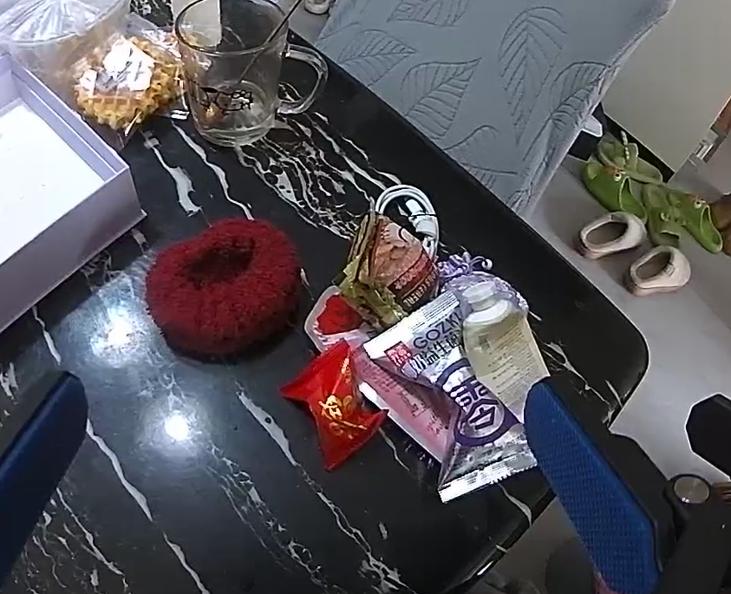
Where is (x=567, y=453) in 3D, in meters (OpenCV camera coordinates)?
(0.040, 0.032, 0.098)

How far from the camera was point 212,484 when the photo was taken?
0.308 m

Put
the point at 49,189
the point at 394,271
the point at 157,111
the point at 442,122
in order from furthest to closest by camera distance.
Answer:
the point at 442,122 → the point at 157,111 → the point at 49,189 → the point at 394,271

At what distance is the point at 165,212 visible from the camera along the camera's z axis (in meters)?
0.393

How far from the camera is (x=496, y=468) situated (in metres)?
0.307

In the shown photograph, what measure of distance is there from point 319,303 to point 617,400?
0.243 m

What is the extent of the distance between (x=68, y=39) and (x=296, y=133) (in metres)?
0.223

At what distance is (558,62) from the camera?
0.555 m

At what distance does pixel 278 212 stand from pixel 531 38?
0.394 m

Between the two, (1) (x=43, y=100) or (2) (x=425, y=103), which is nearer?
(1) (x=43, y=100)

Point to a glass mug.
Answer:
(234, 81)

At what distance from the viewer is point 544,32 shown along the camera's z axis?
1.811ft

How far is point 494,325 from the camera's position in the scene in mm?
328

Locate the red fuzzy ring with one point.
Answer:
[222,285]

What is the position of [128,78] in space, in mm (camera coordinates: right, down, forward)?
(-201, -184, 395)

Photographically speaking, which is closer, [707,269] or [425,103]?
[425,103]

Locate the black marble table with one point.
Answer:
(215, 501)

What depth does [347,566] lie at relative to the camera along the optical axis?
298 millimetres

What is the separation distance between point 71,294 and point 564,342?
372 mm

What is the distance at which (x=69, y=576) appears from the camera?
26.0 centimetres
